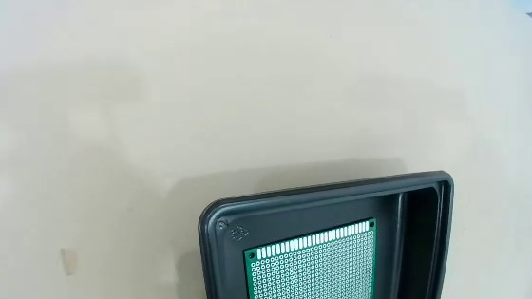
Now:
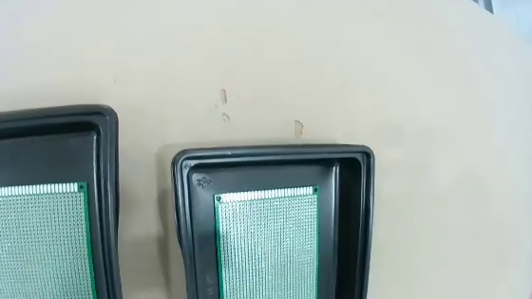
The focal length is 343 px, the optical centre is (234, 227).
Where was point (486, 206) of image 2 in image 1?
[458, 273]
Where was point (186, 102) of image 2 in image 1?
out of view
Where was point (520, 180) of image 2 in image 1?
[512, 215]
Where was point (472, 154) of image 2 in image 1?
hidden
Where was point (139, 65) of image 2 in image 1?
out of view
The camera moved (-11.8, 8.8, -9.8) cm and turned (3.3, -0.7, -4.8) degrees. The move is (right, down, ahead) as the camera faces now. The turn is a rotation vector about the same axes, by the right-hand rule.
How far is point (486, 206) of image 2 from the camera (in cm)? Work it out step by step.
Match in image 1: (458, 273)
Lens distortion: too large to triangulate
Depth by eye ~ 32.0 cm
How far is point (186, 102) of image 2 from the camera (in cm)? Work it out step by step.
Match in image 1: out of view, so can't triangulate
Depth by eye ~ 20.5 cm
